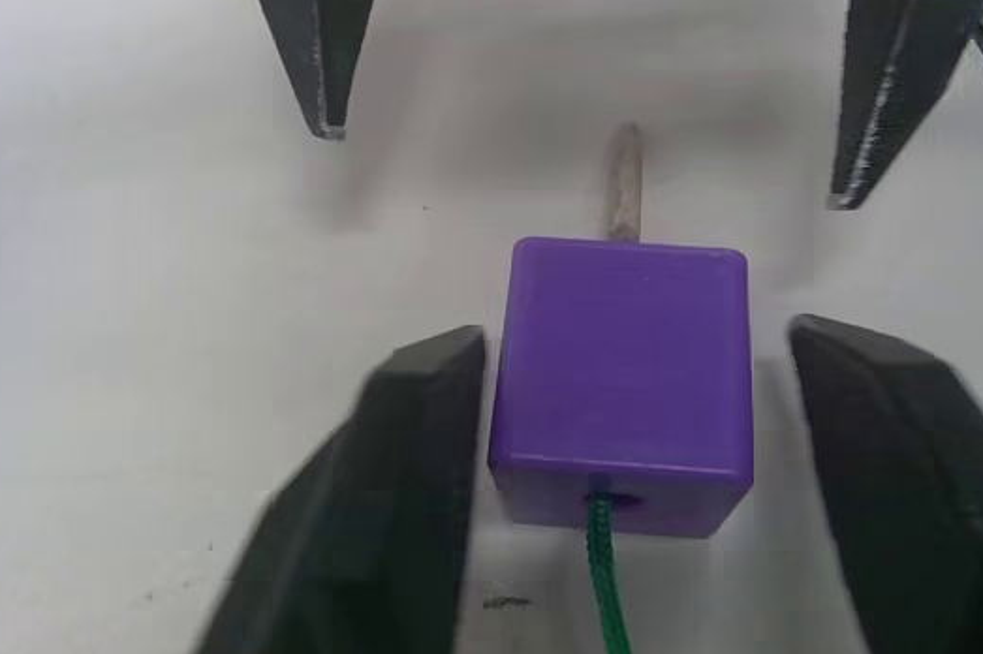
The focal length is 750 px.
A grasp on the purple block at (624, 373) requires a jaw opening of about 29 millimetres.
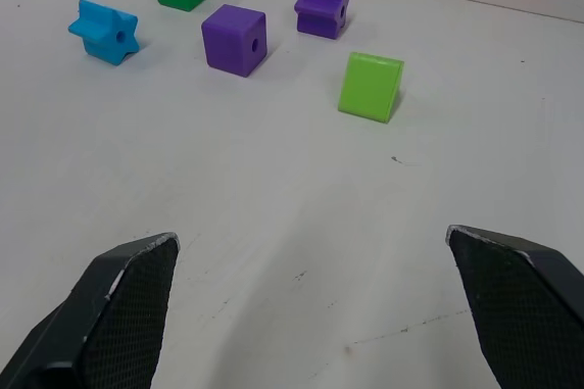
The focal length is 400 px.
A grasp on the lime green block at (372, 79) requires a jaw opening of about 27 millimetres.
